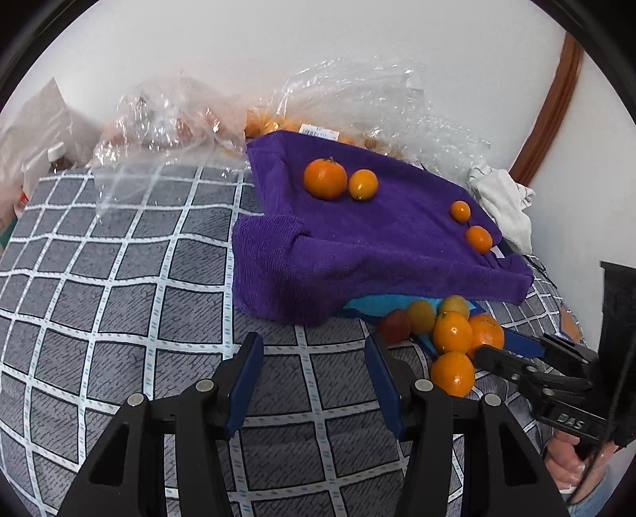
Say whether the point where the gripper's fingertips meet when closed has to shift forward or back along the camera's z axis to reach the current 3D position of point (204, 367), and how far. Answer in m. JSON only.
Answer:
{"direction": "back", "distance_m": 0.023}

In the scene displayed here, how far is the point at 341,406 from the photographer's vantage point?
115mm

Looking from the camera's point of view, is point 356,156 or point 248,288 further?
point 356,156

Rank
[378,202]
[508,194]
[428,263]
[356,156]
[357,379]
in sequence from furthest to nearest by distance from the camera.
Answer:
[508,194] → [356,156] → [378,202] → [428,263] → [357,379]

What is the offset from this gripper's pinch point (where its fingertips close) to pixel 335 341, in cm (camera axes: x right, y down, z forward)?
(1.3, 0.4, 1.2)

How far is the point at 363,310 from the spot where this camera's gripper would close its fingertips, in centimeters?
4.7

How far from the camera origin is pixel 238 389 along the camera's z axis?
0.07 metres

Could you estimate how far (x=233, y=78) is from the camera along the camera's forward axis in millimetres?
293

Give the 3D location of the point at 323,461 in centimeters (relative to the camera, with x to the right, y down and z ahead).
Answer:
(0.5, 8.9, 9.3)

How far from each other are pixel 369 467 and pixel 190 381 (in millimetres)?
101

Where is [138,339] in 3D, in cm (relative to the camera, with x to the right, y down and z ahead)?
(-9.3, 3.4, 10.3)

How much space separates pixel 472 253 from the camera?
0.26 metres

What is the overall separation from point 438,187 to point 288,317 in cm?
33.2

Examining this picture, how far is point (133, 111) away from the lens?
0.17 m

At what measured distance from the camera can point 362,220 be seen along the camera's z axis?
9.03 inches

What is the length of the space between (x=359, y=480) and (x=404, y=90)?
539 millimetres

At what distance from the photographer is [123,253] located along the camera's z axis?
0.13m

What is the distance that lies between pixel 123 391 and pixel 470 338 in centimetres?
21.7

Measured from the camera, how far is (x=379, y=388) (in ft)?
0.28

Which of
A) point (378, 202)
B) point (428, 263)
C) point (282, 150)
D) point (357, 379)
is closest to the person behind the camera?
point (357, 379)

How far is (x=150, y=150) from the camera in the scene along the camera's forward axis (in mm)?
184

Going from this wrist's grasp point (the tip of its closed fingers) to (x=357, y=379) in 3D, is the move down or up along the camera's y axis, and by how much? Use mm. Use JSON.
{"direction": "down", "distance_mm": 24}

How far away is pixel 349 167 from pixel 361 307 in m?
0.20

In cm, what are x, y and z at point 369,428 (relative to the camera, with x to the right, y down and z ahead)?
(3.0, 8.2, 11.0)

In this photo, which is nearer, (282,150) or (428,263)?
(428,263)

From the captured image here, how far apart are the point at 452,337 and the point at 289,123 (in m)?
0.34

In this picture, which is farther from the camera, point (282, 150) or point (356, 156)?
point (356, 156)
